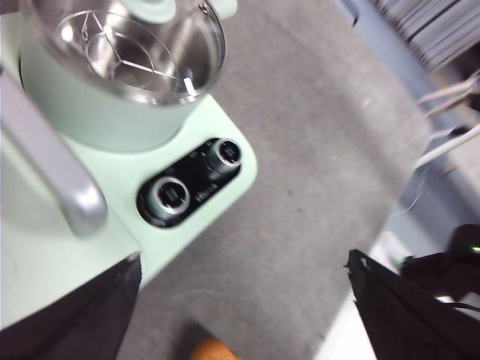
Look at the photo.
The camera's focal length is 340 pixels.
Query: In this wrist-cam shot, is the appliance @ column 144, row 161 on the left or the right side of the fingers?
Result: left
Query: Going 34 centimeters along the direction the fingers point: short of the appliance @ column 144, row 161 still? Write 1 for yes and 0 for no.
Result: 0
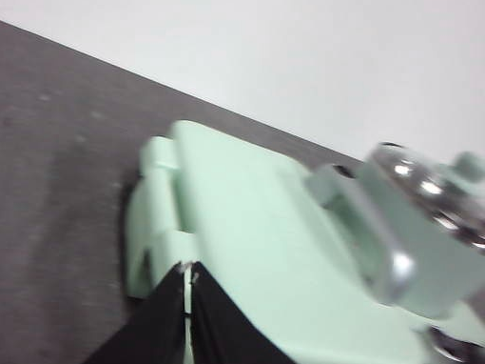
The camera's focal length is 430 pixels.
Query: In this wrist-cam shot, is the lid on the left or the right side of the fingers?
Result: right
Query: Going 10 centimeters along the direction the fingers point: short of the lid still? Write 1 for yes and 0 for no.
Result: 1
